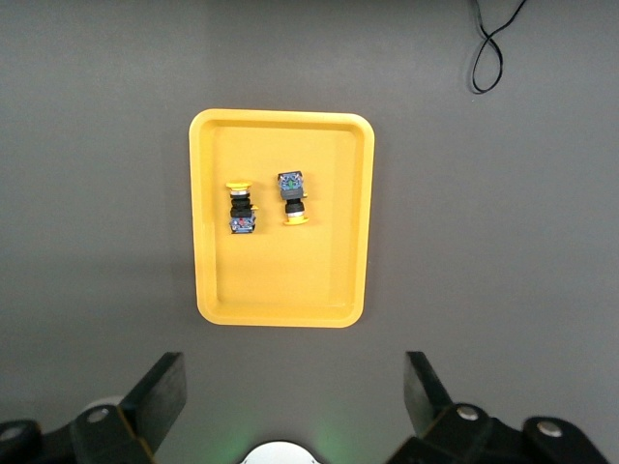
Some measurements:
(1) What does the yellow tray at pixel [281, 280] measure across? No need to be exact.
Solution: 27 centimetres
(2) What depth would a depth sensor at the camera report for the yellow tray at pixel [281, 280]? No need to be exact.
Solution: 62 centimetres
